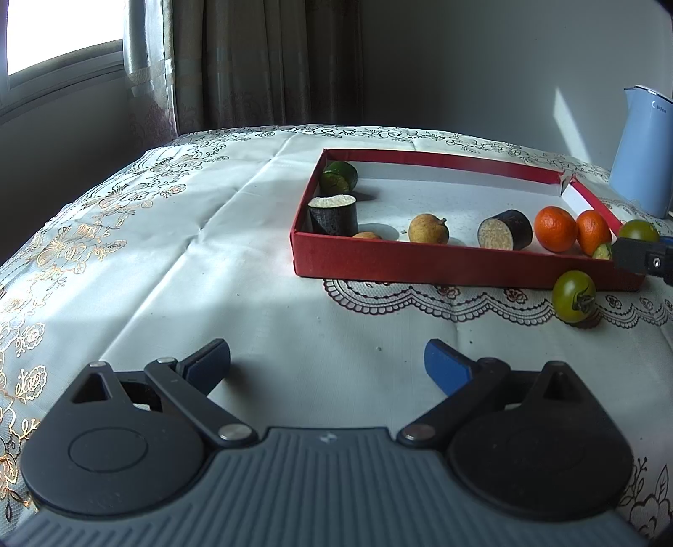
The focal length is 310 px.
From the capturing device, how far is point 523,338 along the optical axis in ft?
0.528

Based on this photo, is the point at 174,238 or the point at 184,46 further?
the point at 184,46

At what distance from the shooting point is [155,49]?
0.516 meters

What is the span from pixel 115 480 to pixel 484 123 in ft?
4.132

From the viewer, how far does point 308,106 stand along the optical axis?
923 mm

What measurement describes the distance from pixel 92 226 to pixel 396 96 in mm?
1190

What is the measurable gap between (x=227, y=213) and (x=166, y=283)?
0.104 meters

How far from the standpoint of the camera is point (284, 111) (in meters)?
0.871

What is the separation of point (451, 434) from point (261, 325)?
13.3cm

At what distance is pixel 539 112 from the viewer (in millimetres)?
815

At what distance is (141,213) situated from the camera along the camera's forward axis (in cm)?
29.8

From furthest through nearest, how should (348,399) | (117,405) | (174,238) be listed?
(174,238), (348,399), (117,405)

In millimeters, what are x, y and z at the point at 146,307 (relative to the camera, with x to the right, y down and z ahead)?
(-122, 28, 186)

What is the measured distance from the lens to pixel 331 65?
3.347 feet

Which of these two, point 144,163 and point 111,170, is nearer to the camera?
point 144,163

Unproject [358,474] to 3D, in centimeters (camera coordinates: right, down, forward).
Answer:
(0.6, 3.9, 4.9)

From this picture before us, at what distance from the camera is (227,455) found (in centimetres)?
5.2
